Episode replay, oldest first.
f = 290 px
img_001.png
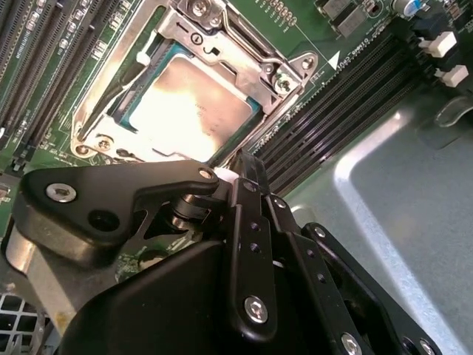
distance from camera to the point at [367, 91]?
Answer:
141 millimetres
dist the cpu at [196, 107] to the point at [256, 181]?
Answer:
41 millimetres
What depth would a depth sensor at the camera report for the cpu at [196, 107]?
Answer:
122 millimetres
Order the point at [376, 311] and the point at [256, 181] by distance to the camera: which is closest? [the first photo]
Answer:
the point at [376, 311]
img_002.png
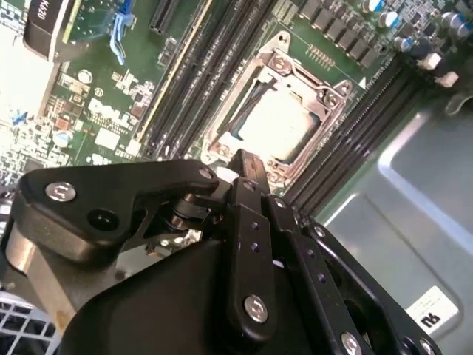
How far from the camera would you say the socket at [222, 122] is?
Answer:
200 millimetres
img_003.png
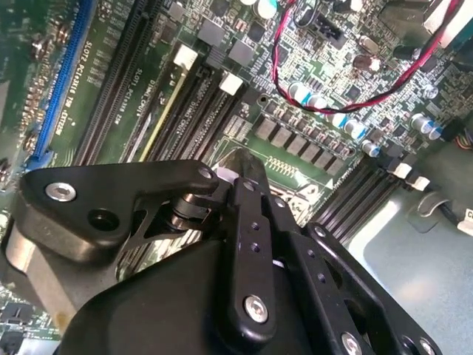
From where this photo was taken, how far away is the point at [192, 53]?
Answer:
105 millimetres
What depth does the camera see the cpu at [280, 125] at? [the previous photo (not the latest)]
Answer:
202 millimetres
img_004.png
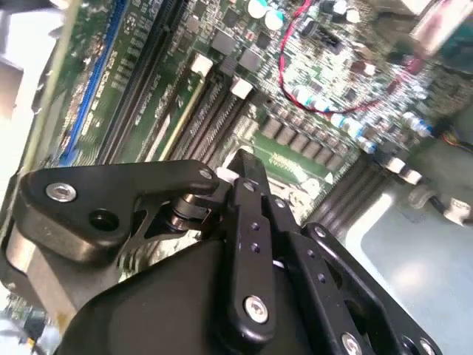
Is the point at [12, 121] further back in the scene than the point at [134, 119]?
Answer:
no
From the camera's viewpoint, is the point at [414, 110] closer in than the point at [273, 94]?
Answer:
no
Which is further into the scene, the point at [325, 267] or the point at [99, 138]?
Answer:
the point at [99, 138]
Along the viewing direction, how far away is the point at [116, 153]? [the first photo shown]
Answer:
132 millimetres
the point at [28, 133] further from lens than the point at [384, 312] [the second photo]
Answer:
yes
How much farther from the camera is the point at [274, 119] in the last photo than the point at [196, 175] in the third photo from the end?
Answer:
53 millimetres
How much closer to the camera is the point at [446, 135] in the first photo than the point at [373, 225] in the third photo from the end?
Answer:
74 millimetres
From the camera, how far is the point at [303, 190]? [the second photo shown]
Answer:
237 millimetres
